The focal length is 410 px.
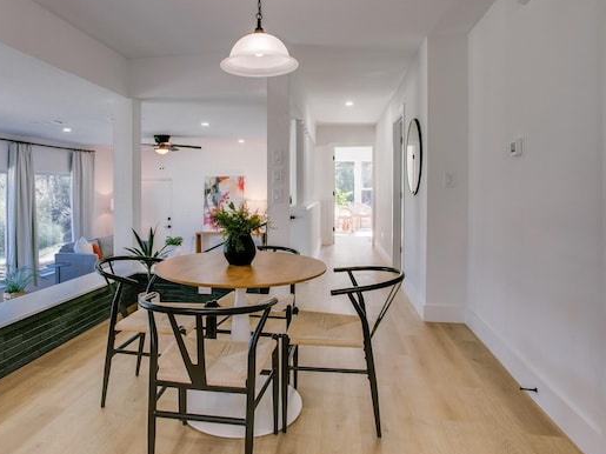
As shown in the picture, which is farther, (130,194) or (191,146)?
(191,146)

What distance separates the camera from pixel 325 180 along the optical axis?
8293 millimetres

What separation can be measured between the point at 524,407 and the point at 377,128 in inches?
258

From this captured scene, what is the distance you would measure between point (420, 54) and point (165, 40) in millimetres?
2304

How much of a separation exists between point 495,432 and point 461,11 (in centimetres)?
275

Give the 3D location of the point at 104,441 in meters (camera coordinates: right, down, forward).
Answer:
(-0.90, 0.97, 1.78)

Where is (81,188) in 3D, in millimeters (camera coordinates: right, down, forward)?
(-4579, -791, 8230)

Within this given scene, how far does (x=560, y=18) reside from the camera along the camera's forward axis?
197 centimetres

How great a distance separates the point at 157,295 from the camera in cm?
204

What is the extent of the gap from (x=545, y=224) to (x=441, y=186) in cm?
141

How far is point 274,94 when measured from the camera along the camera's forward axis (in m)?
3.71

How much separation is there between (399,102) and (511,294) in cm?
334

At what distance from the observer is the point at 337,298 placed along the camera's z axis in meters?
4.39

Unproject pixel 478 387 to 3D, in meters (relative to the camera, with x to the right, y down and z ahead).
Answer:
(1.00, 0.92, 2.36)

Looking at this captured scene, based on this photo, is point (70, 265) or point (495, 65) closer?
point (495, 65)

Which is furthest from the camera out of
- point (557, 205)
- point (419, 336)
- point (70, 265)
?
point (70, 265)

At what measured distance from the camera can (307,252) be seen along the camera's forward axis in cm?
540

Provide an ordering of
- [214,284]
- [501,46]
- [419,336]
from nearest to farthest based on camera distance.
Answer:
[214,284] → [501,46] → [419,336]

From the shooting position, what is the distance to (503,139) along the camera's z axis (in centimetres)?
270

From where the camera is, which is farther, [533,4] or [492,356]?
[492,356]

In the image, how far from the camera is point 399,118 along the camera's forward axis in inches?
208

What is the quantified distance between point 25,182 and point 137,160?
395 cm

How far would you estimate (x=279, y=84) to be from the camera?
3699mm
